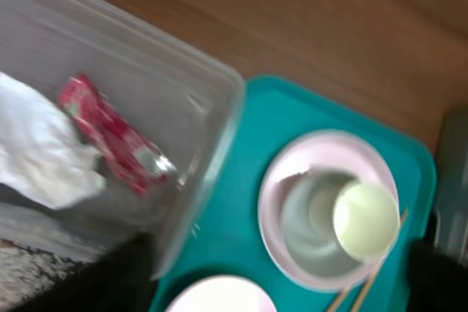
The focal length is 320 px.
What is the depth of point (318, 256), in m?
0.38
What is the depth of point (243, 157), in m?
0.38
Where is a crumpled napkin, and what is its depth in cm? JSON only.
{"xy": [26, 145], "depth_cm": 28.1}
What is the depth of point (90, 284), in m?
0.06
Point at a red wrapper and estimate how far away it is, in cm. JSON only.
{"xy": [109, 134], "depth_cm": 31.3}
